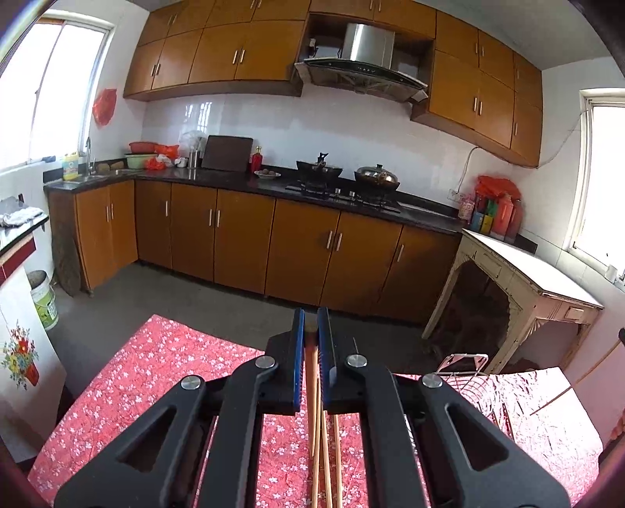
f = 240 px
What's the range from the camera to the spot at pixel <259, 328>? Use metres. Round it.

around 1.34 metres

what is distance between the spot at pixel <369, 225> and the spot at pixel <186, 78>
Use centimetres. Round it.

around 169 centimetres

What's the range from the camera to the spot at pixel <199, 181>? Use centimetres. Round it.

around 133 centimetres

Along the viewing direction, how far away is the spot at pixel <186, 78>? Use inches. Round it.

around 49 inches

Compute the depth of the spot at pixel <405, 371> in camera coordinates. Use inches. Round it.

around 46 inches

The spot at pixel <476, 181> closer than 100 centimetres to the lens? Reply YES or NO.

NO

